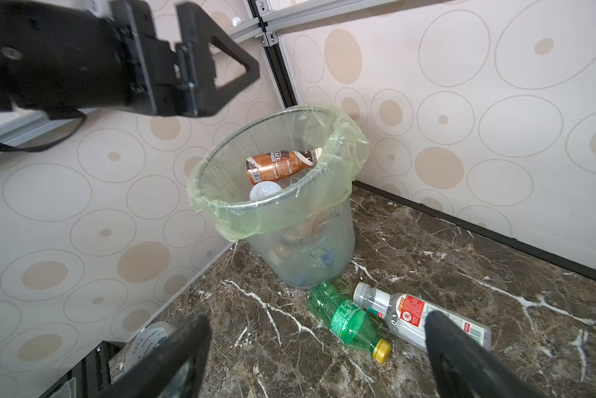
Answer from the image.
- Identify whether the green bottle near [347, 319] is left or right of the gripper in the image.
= right
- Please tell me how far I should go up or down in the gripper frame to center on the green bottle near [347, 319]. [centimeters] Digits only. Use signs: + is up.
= -24.6
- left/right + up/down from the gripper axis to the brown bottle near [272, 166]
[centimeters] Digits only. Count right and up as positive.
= [-9.3, -6.3]
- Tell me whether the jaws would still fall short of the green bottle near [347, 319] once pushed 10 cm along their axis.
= yes
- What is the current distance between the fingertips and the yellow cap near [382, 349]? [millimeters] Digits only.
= 317
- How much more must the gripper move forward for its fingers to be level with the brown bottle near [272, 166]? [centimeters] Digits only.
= 37.2
